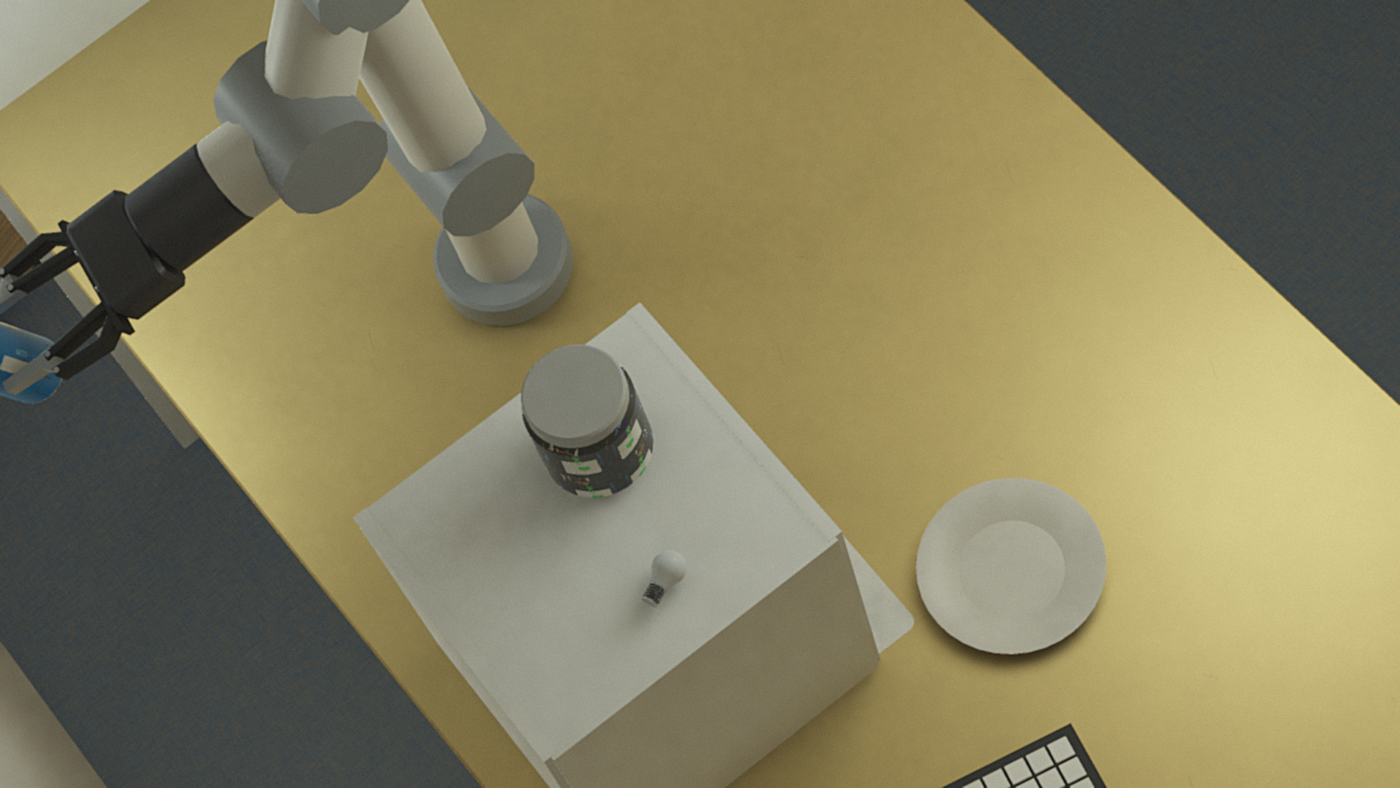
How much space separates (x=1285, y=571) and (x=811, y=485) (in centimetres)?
39.5

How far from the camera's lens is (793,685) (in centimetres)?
229.5

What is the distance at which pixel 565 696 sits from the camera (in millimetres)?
2126

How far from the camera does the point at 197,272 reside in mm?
2650

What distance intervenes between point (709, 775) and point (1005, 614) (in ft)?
0.91

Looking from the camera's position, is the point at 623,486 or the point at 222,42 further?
the point at 222,42

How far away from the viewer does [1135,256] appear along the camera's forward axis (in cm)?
250.6

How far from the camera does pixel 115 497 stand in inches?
132.00

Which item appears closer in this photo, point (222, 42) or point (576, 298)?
point (576, 298)

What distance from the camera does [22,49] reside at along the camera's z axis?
2.72 meters

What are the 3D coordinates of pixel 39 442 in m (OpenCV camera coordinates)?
(-0.762, 0.056, 3.400)

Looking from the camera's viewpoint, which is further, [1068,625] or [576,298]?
[576,298]

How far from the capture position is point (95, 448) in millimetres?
3385

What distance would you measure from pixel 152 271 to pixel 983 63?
0.81m

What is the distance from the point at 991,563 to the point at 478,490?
0.45m

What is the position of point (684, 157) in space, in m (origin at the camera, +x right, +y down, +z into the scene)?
(-0.014, -0.210, 2.620)

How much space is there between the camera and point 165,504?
3339mm

